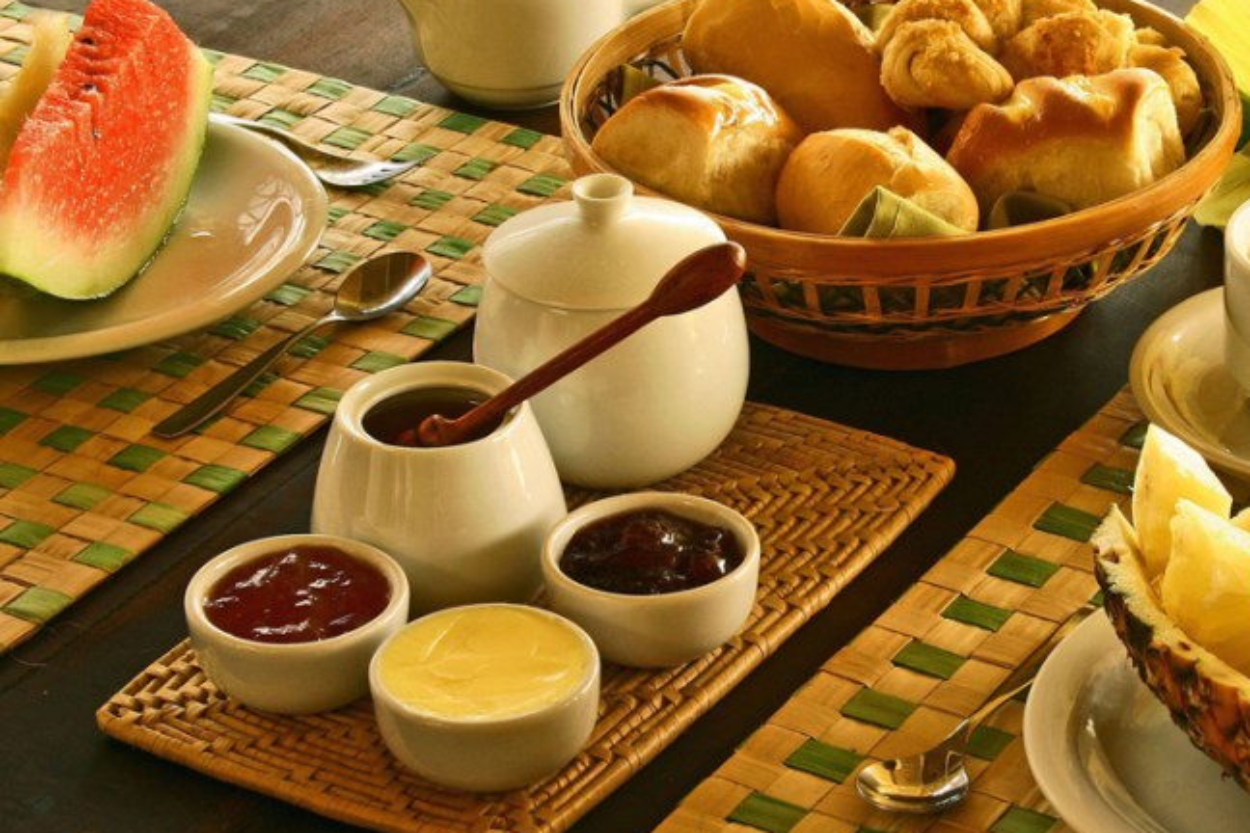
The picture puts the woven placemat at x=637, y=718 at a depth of 38.4 in.
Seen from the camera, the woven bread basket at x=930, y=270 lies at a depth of 42.2 in.
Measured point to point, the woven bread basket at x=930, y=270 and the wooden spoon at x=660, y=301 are 4.1 in apart.
